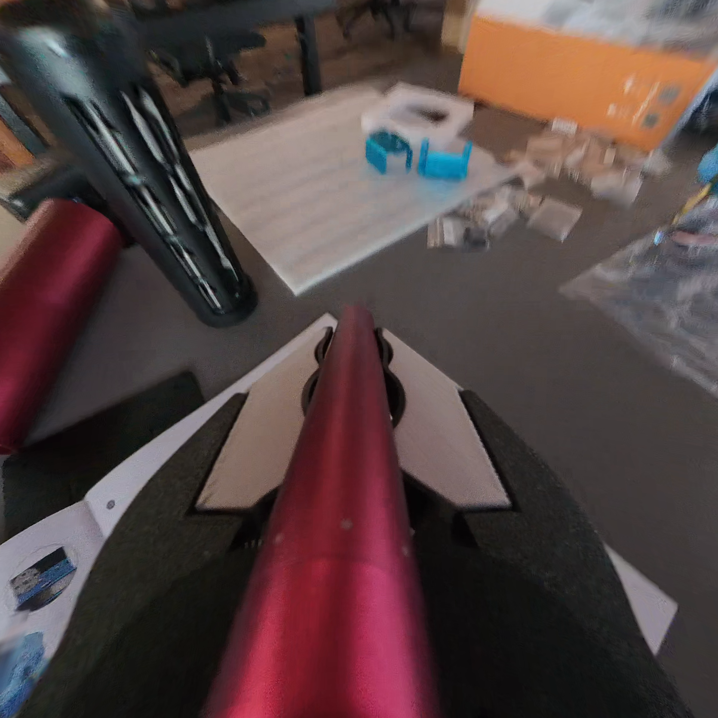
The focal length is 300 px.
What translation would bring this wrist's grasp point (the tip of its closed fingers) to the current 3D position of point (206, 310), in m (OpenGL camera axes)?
(-0.123, 0.024, -0.089)

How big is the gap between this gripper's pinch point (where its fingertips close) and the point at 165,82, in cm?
324.9

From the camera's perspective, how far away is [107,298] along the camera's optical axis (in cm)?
27.7

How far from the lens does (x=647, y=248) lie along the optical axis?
0.982 ft

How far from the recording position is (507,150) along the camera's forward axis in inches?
15.37

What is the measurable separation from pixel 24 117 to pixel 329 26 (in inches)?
121.56

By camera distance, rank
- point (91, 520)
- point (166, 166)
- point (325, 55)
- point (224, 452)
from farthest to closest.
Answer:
point (325, 55) > point (91, 520) > point (166, 166) > point (224, 452)

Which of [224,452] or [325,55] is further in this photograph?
[325,55]

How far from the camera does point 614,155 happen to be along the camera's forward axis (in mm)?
375

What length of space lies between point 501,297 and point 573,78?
34.6 centimetres

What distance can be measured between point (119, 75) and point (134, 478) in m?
0.213

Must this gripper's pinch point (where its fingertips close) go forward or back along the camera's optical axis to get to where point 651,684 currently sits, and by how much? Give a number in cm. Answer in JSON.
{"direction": "back", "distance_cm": 11.1}

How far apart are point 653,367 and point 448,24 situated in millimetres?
3236

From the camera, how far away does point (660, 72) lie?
331 millimetres

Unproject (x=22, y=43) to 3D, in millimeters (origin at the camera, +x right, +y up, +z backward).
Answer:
(-121, 114, -108)

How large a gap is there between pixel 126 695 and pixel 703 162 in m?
0.483

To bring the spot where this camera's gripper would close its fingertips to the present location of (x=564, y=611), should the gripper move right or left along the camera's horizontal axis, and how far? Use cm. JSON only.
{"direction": "right", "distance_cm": 3.1}

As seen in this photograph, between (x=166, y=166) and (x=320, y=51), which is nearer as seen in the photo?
(x=166, y=166)

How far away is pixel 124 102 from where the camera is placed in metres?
0.134

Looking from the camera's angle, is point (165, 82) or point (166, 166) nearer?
point (166, 166)

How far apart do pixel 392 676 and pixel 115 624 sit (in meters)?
0.043

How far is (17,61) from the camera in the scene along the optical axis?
112mm

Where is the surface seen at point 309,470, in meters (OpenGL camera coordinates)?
(-0.010, -0.021, -0.058)

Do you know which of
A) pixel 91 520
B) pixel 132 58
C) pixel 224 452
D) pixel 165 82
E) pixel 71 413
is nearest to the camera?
pixel 224 452

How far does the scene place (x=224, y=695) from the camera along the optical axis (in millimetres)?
38

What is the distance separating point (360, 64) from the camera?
7.893 feet

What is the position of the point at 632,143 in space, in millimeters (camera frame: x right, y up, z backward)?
(346, 272, -381)
